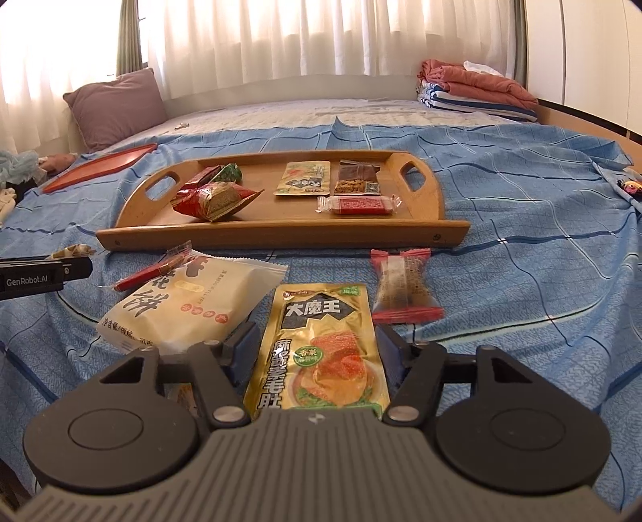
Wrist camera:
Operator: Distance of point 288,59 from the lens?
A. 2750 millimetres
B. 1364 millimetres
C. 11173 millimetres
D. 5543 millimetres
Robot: B
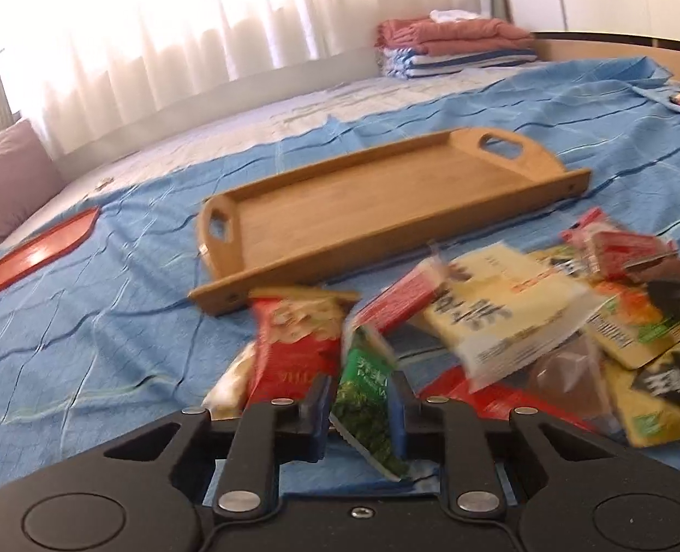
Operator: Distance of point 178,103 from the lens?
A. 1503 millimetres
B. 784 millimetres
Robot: A
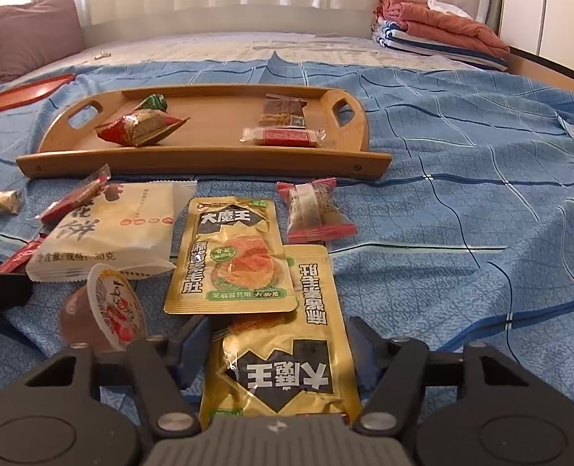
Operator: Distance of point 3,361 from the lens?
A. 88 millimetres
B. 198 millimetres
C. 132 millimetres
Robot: C
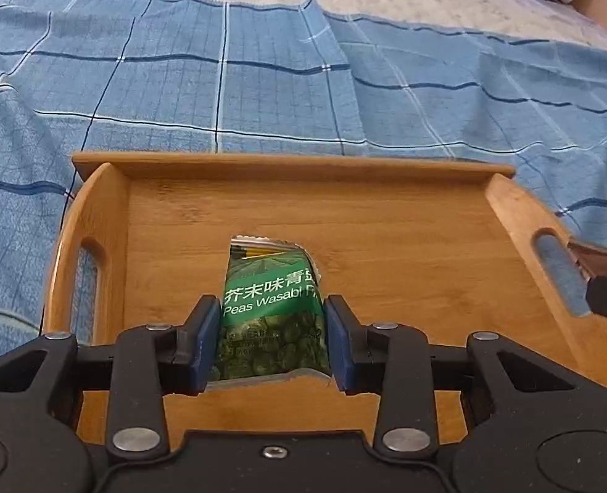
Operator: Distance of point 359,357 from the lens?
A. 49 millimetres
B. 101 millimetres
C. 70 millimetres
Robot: B
